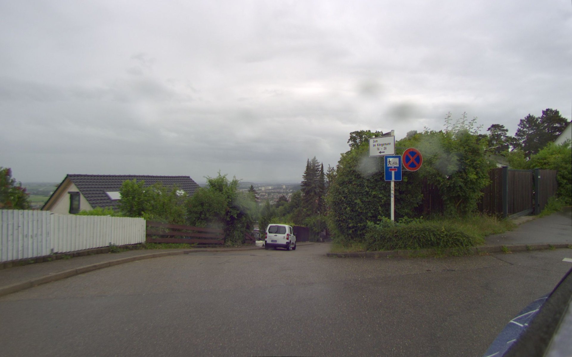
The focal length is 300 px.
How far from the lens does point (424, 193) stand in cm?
920

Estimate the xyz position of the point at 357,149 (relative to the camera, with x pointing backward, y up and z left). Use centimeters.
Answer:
(-967, 82, -247)

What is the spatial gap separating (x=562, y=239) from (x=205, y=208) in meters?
14.1

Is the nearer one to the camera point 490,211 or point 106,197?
point 490,211

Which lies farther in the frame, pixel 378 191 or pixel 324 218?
pixel 324 218

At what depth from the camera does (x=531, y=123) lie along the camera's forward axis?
3043 inches

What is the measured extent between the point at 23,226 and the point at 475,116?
34.6ft

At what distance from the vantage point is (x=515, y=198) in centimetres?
888

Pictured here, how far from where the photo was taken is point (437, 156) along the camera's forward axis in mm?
7469

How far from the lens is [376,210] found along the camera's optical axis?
7913 millimetres

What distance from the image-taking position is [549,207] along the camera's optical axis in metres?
11.0

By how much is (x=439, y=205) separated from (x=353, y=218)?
9.13 ft

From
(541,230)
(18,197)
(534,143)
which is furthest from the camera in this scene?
(534,143)

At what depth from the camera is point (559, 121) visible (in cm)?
7930

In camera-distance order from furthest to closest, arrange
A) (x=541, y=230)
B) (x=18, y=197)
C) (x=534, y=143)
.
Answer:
(x=534, y=143), (x=541, y=230), (x=18, y=197)

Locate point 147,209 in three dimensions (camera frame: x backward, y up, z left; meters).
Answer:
(-11.95, -1.33, 5.46)

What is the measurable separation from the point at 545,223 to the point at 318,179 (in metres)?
59.3

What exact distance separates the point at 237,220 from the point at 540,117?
90947mm

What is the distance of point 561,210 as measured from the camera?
1145 cm

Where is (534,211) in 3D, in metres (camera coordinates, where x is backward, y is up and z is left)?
(-10.96, -1.30, -9.34)

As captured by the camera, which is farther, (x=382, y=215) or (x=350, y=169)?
(x=350, y=169)

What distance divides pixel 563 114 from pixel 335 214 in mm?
98992

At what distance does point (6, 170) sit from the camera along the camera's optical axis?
659cm
